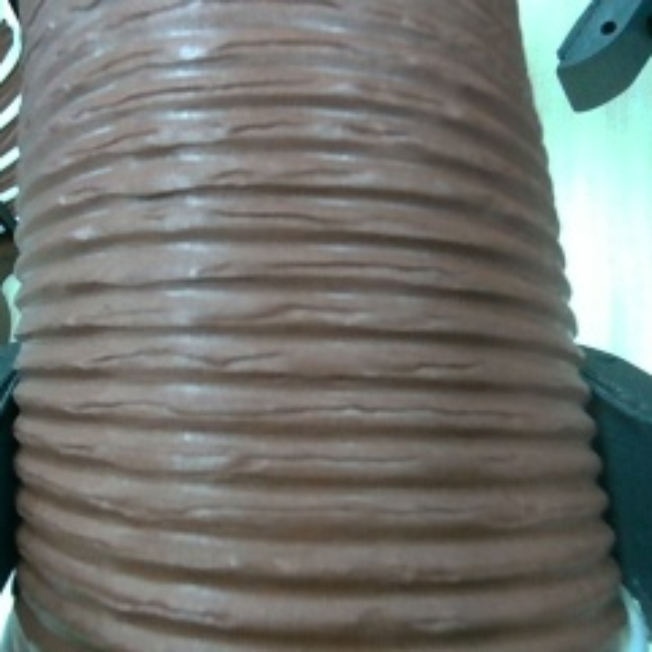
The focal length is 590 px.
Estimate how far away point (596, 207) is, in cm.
21.4
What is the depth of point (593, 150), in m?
0.229
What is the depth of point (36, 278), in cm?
6.8
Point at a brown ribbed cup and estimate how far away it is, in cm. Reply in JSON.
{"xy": [308, 460], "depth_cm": 5.0}
